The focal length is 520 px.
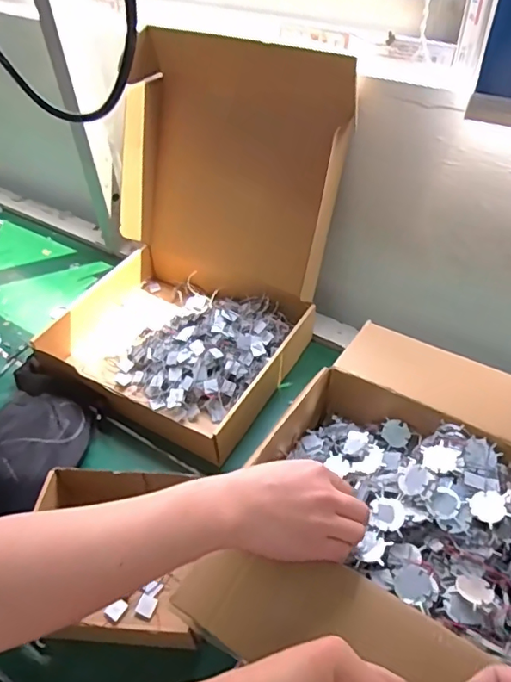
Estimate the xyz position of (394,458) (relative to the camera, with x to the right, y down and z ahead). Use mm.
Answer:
(163, 138, 615)

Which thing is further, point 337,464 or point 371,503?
point 337,464

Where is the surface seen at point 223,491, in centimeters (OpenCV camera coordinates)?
(-2.6, 11.9, 41.7)

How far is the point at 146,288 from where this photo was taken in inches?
39.90

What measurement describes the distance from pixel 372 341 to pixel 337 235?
199 millimetres

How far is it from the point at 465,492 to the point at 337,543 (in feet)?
0.545

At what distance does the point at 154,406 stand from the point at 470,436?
460 millimetres

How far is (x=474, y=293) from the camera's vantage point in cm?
81.7

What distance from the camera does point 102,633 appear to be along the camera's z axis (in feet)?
1.764

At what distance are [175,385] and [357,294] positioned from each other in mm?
330

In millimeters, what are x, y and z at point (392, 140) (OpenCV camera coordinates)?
(190, -276, 725)

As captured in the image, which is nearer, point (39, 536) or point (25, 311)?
point (39, 536)

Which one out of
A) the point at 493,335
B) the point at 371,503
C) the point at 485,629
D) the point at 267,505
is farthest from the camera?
the point at 493,335

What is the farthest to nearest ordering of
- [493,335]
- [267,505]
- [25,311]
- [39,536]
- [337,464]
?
[25,311] > [493,335] > [337,464] > [267,505] > [39,536]

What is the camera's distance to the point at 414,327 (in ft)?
2.849

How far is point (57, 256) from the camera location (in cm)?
115.4

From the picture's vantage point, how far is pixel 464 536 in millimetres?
511

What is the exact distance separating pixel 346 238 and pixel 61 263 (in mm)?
635

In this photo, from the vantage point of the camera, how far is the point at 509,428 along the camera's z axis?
2.048ft

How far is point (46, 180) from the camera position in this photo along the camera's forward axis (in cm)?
155.7

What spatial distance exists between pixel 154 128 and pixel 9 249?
1.606 feet

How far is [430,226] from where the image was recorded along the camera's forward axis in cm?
78.8

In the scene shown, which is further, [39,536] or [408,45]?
[408,45]
